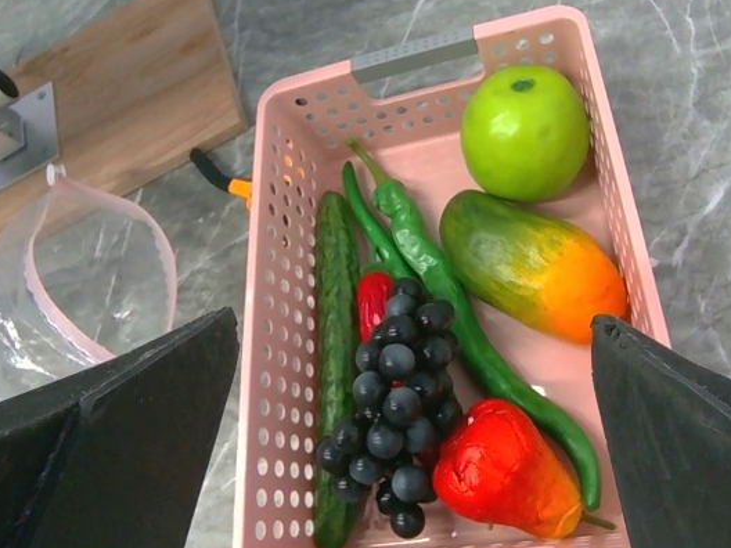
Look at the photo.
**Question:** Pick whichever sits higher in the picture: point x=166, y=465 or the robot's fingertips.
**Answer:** the robot's fingertips

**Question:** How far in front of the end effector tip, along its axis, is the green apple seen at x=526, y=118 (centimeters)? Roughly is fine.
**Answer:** 19 cm

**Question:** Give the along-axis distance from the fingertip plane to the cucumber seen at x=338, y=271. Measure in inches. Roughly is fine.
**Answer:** 6 in

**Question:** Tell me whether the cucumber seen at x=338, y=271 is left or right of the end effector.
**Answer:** left

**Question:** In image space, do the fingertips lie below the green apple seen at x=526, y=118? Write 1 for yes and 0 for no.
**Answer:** 1

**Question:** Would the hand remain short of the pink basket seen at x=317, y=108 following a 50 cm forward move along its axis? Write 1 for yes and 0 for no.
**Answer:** 0

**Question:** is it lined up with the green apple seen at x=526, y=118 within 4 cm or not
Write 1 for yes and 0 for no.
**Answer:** 0

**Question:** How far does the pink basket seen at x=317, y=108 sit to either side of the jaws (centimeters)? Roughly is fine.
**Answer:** 7 cm left

